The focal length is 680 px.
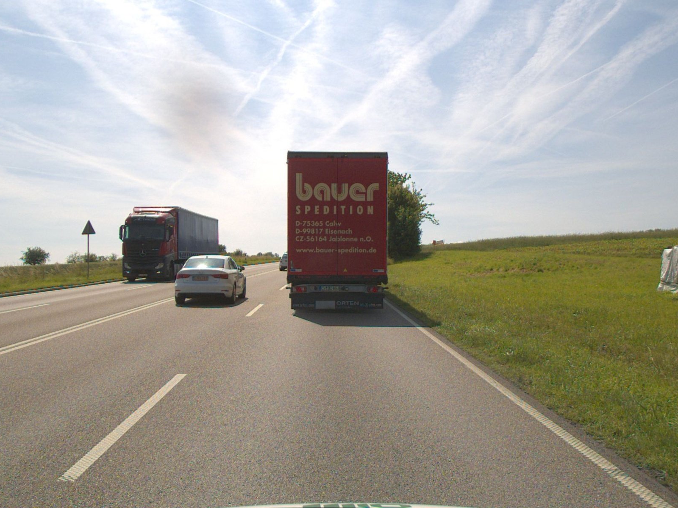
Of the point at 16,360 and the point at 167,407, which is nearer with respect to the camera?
the point at 167,407

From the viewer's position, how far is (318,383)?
26.0ft

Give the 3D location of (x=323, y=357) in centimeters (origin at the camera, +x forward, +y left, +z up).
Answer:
(995, 22, -143)

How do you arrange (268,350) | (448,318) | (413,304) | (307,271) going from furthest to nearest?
(413,304) > (307,271) > (448,318) > (268,350)

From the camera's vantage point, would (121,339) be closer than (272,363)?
No

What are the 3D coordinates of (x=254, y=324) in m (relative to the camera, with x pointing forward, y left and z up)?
(14.42, 1.78, -1.43)

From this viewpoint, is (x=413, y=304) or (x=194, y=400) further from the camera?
(x=413, y=304)

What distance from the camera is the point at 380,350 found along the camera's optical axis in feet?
35.1

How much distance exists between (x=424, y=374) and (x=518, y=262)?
41112 mm

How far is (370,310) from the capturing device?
59.0ft

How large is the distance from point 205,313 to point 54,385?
9.26m

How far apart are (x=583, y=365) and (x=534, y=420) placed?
2768mm

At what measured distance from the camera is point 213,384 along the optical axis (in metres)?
7.86

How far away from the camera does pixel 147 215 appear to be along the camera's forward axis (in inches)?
1529

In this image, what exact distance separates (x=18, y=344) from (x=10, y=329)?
2641 millimetres

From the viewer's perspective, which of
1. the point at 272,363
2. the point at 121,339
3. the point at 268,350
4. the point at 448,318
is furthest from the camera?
the point at 448,318

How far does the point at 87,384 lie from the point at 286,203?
960 cm

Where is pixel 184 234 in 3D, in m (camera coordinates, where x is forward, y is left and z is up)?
(41.14, 9.35, 1.10)

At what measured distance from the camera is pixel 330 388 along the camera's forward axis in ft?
25.0

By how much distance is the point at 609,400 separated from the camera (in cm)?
708

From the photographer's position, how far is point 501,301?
20313 mm

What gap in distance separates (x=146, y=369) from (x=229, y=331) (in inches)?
172

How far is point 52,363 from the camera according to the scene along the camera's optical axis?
917cm
